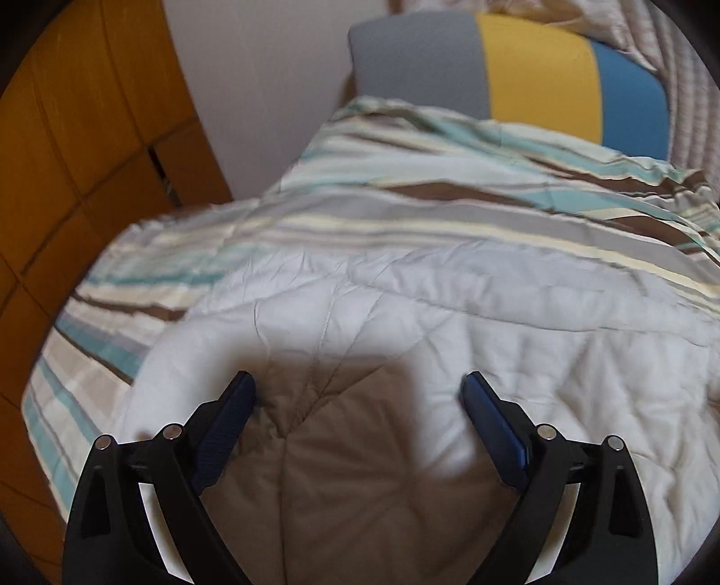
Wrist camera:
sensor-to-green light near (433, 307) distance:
No green light visible
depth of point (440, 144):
49 centimetres
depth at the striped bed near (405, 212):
28 centimetres
